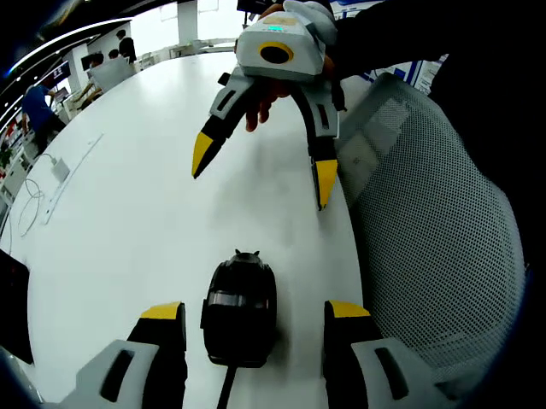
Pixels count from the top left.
Operator: Where along the depth axis is the spot at column 171, row 82, counting from the camera? Reply in plain English.
Robot: Estimated at 57.3 centimetres.
Operator: How much farther from the camera is the spot at column 211, row 214 than the spot at column 302, row 312? Reply in plain English.
Robot: My estimate is 5.6 centimetres.
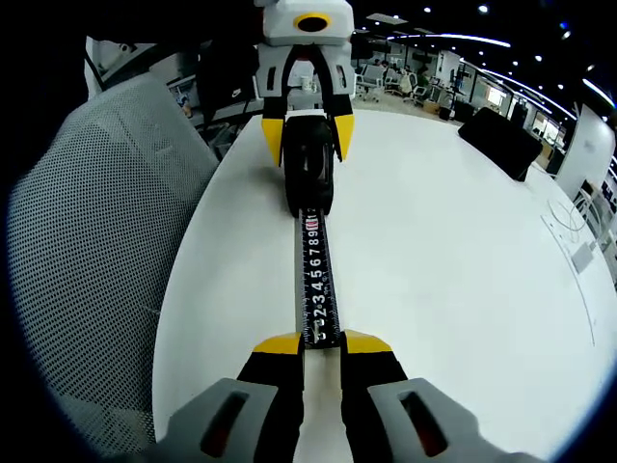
Operator: Where along the depth axis is the spot at column 365, row 326, counting from the camera? Reply in plain English.
Robot: Estimated at 13.1 centimetres.
Operator: How much farther from the camera is the spot at column 429, row 82 than the spot at column 385, row 273? Reply in plain English.
Robot: My estimate is 277.7 centimetres.
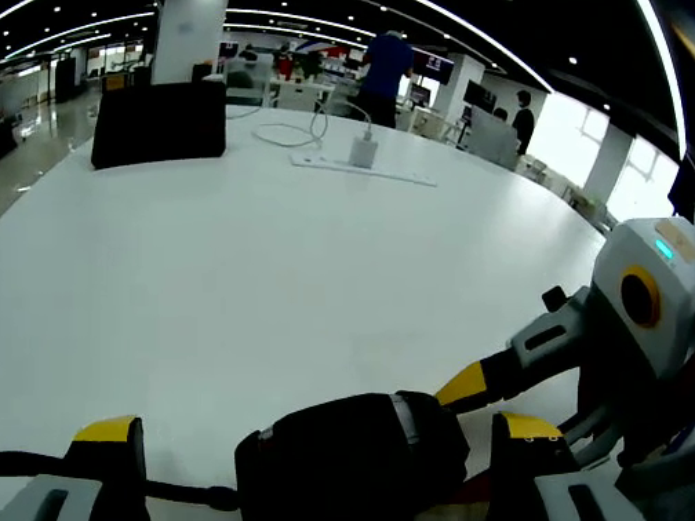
Operator: Where along the depth axis is the spot at column 495, row 354, counting from the camera? Reply in plain English.
Robot: Estimated at 16.0 centimetres.
